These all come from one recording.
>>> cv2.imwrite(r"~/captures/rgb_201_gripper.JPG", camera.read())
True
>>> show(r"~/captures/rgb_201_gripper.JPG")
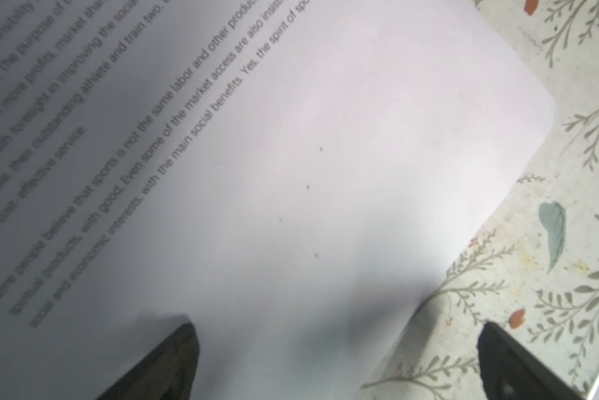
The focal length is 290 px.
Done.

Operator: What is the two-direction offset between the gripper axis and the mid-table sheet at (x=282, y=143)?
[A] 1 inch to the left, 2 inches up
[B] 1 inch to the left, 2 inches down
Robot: [A]
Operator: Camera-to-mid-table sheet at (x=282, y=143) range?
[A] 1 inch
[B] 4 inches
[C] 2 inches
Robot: [B]
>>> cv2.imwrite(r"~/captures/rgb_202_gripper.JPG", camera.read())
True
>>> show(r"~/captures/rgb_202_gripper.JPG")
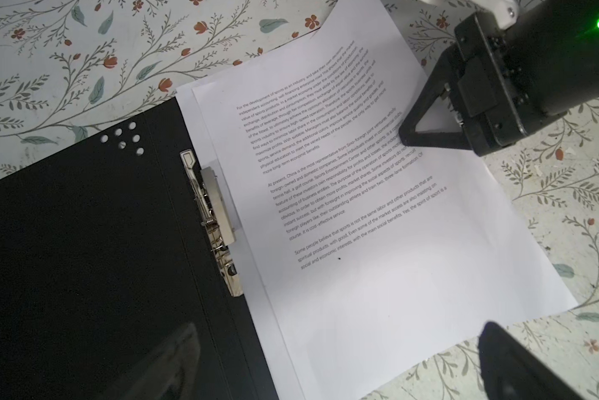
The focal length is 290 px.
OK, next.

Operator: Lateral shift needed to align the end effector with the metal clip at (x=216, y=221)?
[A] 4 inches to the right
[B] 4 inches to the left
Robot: [B]
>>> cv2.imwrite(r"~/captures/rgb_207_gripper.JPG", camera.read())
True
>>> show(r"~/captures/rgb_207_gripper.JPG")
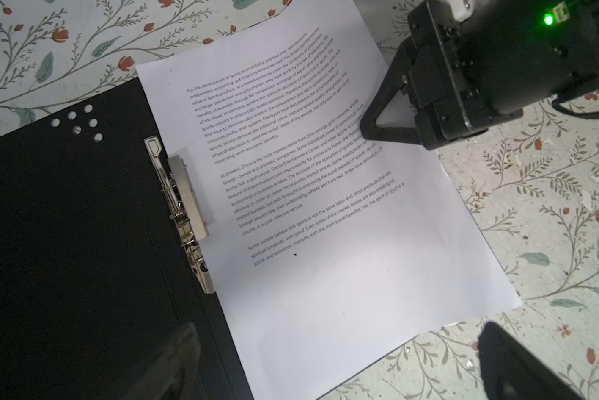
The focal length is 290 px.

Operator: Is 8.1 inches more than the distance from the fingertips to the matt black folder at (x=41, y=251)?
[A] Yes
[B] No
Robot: [B]
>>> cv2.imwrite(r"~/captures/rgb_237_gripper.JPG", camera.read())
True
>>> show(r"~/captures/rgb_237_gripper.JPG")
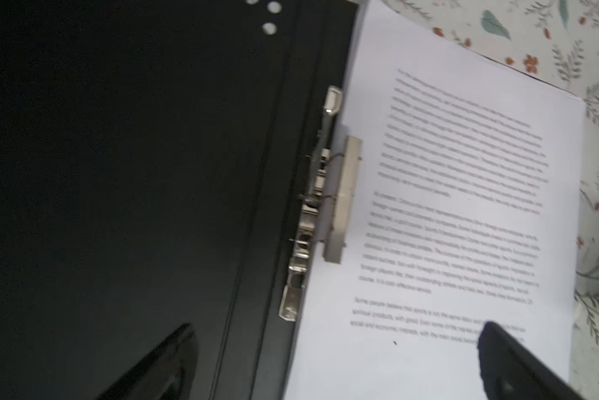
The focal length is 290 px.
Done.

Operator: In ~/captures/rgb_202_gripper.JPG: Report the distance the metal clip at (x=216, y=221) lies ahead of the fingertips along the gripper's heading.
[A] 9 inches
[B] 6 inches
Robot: [B]
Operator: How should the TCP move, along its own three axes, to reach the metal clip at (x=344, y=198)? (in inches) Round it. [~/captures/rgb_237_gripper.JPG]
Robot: 0 inches to the right, 0 inches up, 3 inches forward
